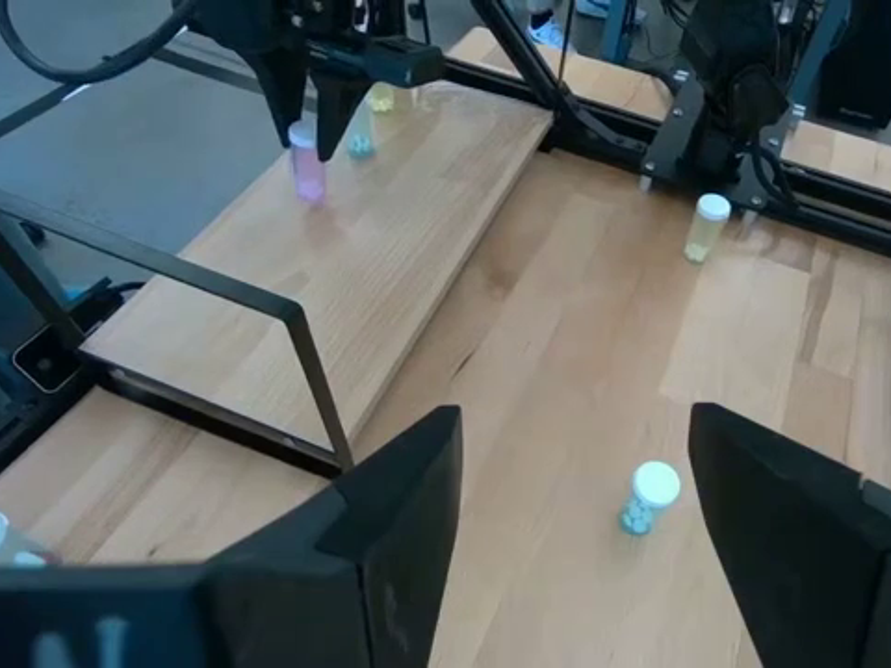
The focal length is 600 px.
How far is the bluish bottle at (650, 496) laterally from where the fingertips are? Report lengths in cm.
That's 5.9 centimeters to the right.
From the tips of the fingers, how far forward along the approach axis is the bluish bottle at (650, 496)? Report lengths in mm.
Around 195 millimeters to go.
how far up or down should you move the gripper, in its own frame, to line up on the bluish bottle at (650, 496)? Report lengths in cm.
You'd move 15.7 centimeters down.
